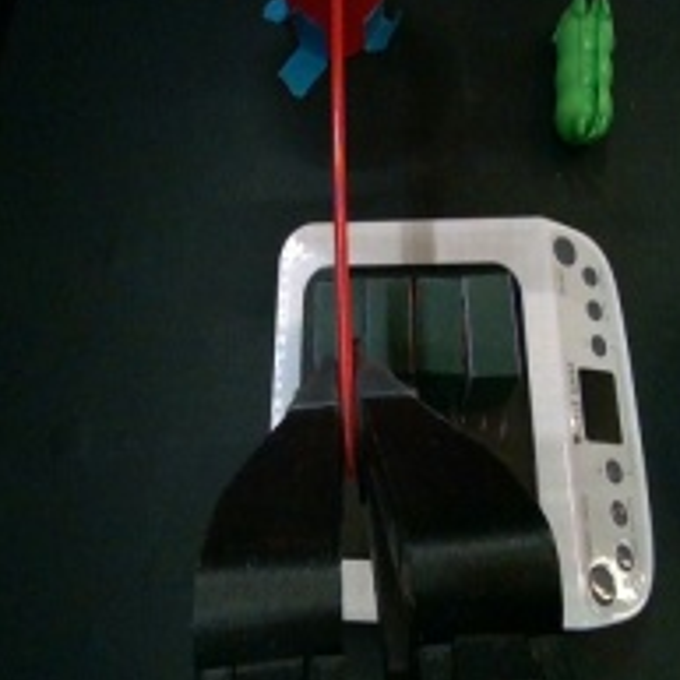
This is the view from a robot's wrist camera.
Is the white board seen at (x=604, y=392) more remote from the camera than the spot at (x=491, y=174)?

no

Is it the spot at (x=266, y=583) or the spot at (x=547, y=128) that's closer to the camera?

the spot at (x=266, y=583)

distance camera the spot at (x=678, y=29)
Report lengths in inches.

13.9 inches

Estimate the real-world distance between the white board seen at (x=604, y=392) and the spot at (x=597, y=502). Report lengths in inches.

1.6 inches

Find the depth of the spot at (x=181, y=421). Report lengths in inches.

12.1 inches

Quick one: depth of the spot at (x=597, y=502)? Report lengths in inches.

10.0 inches

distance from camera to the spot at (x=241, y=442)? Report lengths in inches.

11.9 inches

